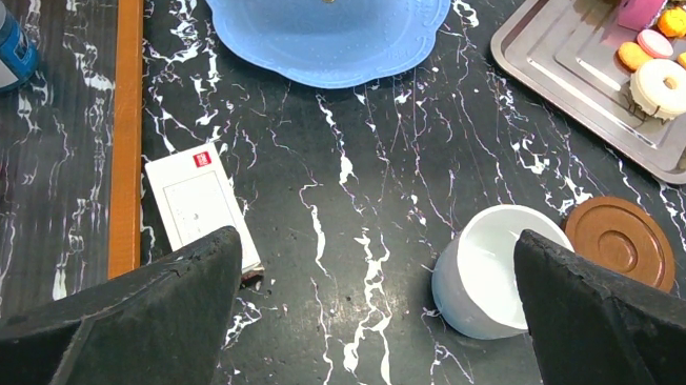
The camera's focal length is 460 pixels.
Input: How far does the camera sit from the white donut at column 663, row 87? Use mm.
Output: 482 mm
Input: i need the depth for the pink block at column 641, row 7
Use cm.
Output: 53.5 cm
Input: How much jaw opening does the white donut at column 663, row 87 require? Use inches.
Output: 2.6 in
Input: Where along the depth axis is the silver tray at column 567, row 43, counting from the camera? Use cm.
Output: 53.1 cm
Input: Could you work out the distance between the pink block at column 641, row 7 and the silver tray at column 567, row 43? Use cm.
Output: 10.1 cm
